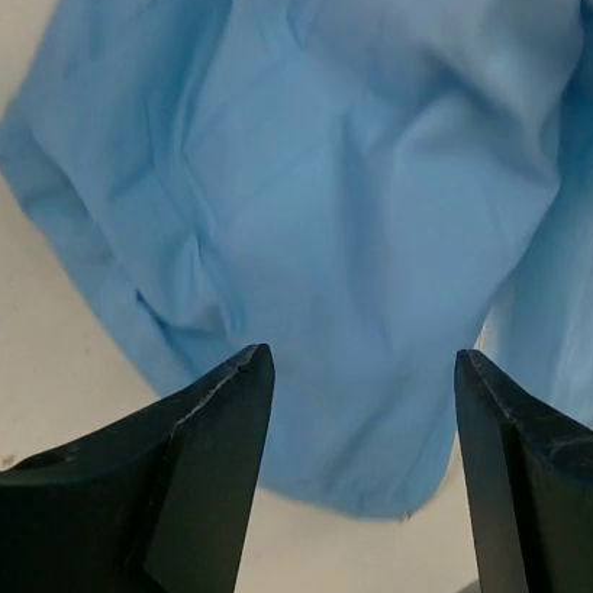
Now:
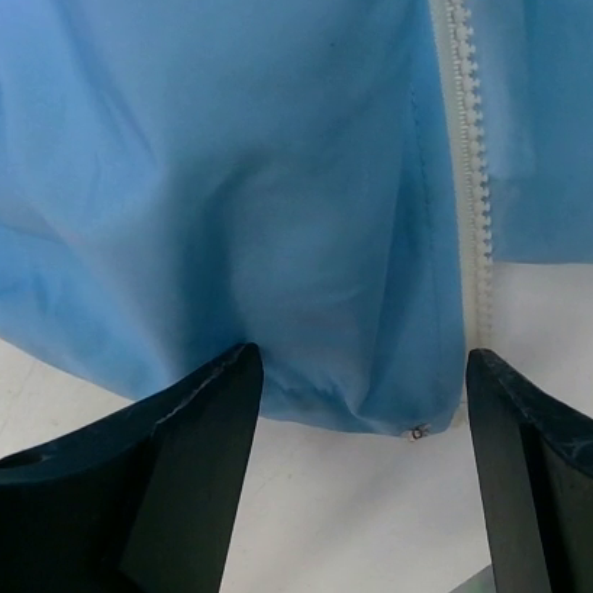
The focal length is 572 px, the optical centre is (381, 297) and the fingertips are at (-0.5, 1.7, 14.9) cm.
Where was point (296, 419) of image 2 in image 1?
[320, 503]
